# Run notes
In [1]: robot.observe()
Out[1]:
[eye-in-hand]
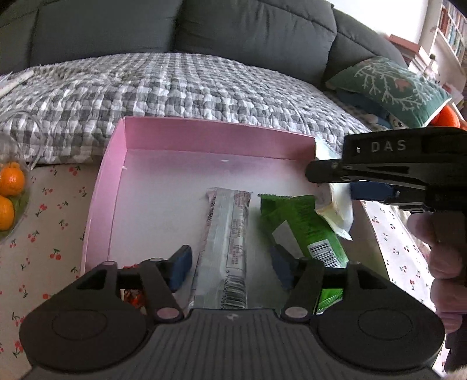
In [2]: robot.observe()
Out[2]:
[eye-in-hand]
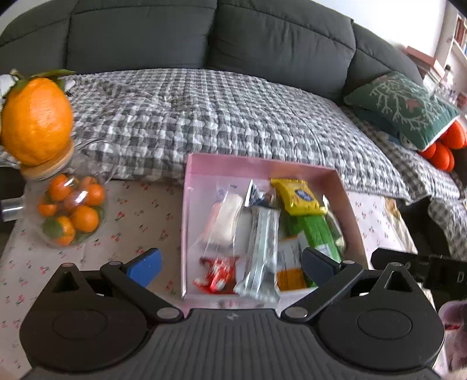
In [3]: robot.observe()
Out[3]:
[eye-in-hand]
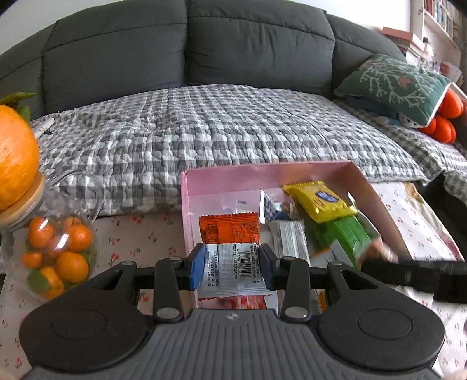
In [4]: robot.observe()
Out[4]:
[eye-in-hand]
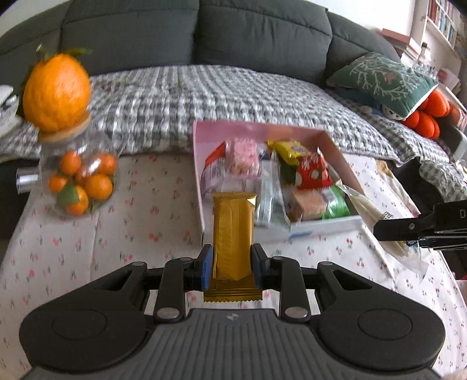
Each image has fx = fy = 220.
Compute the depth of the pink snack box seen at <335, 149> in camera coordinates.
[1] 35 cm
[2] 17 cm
1
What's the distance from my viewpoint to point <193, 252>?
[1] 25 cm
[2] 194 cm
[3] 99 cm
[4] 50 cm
1
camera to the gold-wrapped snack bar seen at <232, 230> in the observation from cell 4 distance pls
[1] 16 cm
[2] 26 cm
1
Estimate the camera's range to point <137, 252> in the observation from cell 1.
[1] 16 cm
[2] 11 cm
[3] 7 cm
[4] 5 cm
1
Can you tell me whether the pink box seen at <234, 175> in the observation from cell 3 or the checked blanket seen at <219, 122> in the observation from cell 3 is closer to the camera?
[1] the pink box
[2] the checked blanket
1
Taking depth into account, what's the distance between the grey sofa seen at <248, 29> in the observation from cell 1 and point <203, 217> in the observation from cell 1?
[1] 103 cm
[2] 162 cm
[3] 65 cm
3
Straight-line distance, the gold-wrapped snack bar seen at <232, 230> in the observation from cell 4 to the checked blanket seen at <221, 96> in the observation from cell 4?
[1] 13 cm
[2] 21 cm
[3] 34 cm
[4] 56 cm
3
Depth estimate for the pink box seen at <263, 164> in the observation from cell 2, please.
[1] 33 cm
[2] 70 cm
1
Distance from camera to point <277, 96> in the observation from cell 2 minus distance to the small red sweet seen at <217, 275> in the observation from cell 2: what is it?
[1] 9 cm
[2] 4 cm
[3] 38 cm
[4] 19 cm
3
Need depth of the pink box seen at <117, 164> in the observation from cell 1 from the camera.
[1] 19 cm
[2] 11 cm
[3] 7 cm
1
